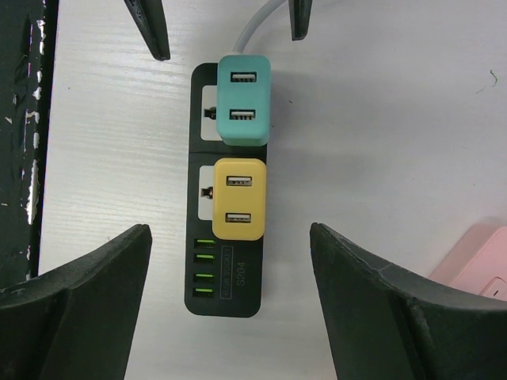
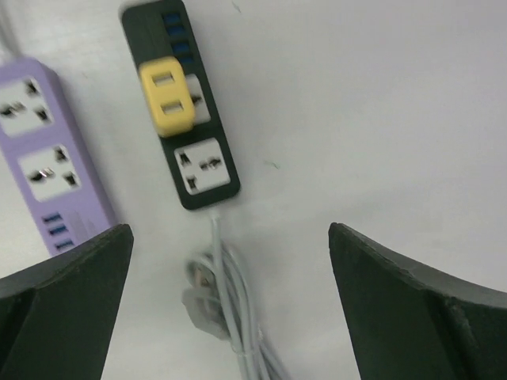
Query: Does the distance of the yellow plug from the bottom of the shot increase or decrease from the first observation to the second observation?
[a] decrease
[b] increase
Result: b
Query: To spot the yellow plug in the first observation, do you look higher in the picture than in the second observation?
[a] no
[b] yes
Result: a
